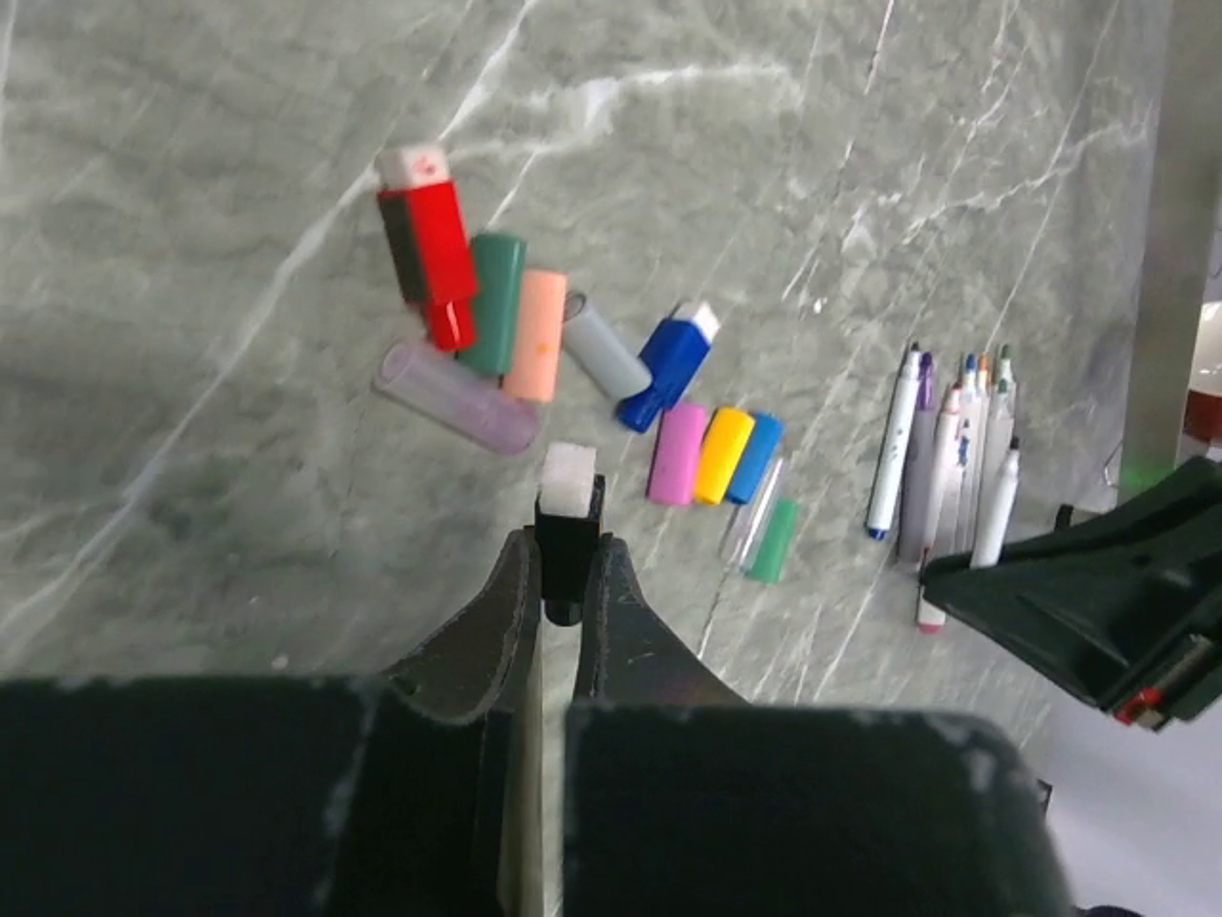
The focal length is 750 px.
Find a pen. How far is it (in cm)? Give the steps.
Pixel: (888, 472)
Opposite edges: (875, 539), (916, 345)
Size in the image = √((916 − 875)² + (539 − 345)²) = 198 px
Physical size ≈ 8.8 cm
Distance from the camera = focal length × physical size / size in the image = 750 × 8.8 / 198 = 33.3 cm
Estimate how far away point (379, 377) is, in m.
0.155
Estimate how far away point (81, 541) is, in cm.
12.7
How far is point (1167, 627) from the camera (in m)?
0.286
